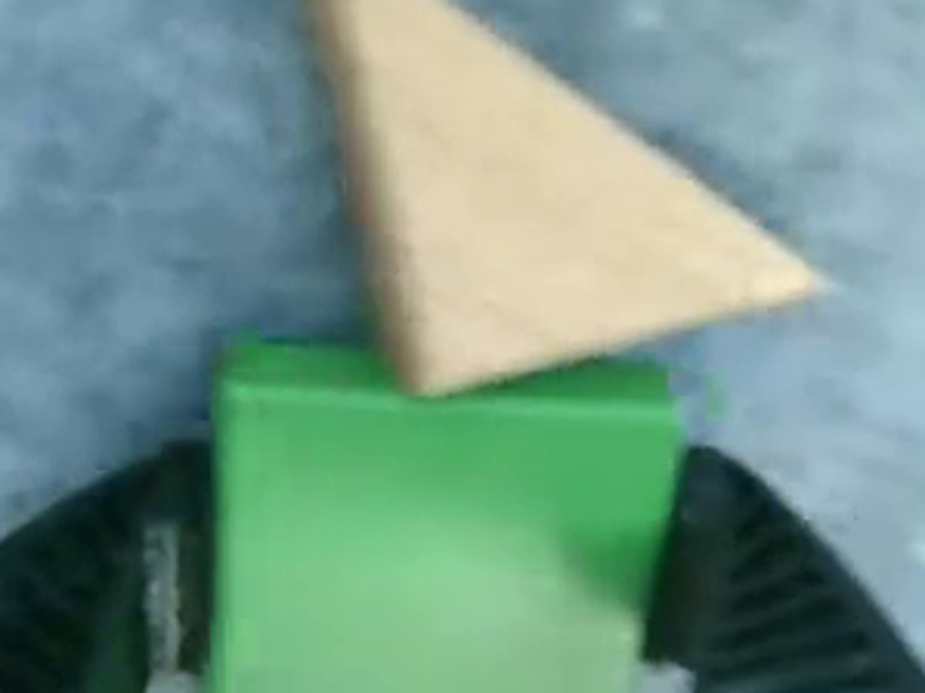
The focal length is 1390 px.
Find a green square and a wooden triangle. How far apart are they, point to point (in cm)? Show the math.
Green square: pixel (422, 595), depth ≈ 10.6 cm
Wooden triangle: pixel (511, 180), depth ≈ 10.0 cm
Offset across the image ≈ 3.2 cm
Depth offset = 10.6 - 10.0 = 0.6 cm
Total distance = sqrt(offset across the image^2 + depth offset^2) = sqrt(3.2^2 + 0.6^2) = 3.3 cm
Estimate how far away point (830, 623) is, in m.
0.10
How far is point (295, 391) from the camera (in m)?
0.10
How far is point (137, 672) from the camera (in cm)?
10.8
